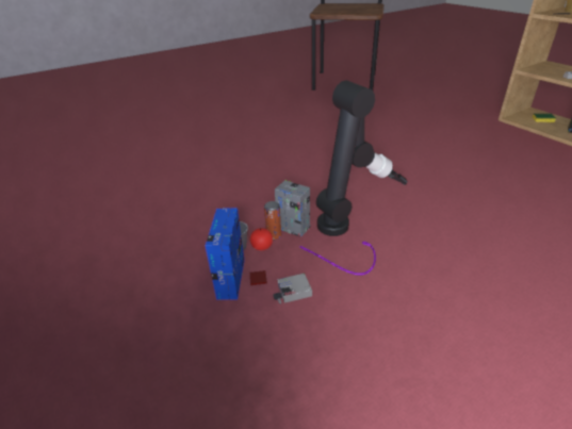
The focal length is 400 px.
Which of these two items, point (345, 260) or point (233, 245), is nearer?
point (233, 245)

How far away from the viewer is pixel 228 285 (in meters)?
1.138

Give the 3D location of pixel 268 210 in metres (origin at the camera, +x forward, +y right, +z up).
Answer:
(1.314, -0.056, 0.014)

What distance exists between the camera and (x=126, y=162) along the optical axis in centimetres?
191.0

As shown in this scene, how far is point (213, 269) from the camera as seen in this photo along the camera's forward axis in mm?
1102

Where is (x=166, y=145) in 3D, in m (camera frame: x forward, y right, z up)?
(2.047, -0.613, 0.356)

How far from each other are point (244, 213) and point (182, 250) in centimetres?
28.6

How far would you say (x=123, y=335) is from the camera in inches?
42.63

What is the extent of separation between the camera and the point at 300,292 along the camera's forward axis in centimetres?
114.7

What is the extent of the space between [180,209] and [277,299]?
2.053ft

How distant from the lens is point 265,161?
6.122ft

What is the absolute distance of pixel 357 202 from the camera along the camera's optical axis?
5.110 feet

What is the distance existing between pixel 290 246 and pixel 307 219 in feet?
0.382

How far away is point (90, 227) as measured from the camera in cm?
149.5

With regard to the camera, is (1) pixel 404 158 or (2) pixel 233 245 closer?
(2) pixel 233 245

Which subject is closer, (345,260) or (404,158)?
(345,260)

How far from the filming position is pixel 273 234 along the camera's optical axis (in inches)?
54.03

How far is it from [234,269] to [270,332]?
20.1 centimetres

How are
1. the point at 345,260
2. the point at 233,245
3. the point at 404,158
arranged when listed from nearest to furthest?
the point at 233,245 → the point at 345,260 → the point at 404,158

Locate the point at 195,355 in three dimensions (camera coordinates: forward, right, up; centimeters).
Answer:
(102.4, -23.4, -36.4)

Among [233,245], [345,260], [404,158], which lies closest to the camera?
[233,245]

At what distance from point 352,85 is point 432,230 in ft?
1.954

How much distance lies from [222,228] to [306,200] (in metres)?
0.353
